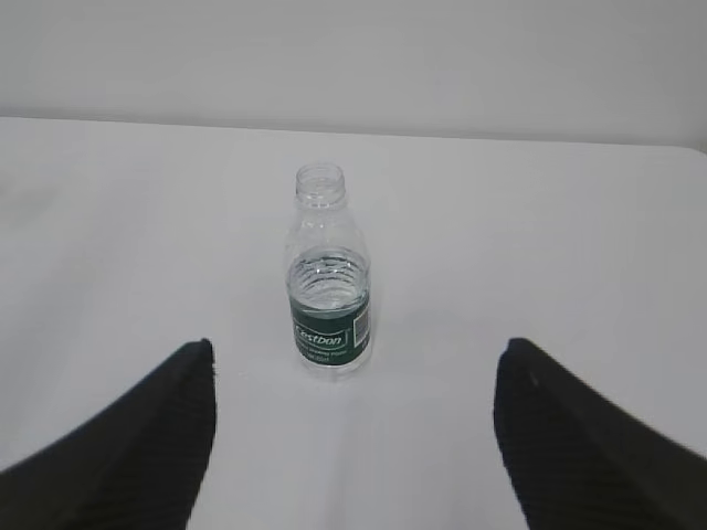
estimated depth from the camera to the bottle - 35.1 centimetres.
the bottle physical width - 5.7 centimetres.
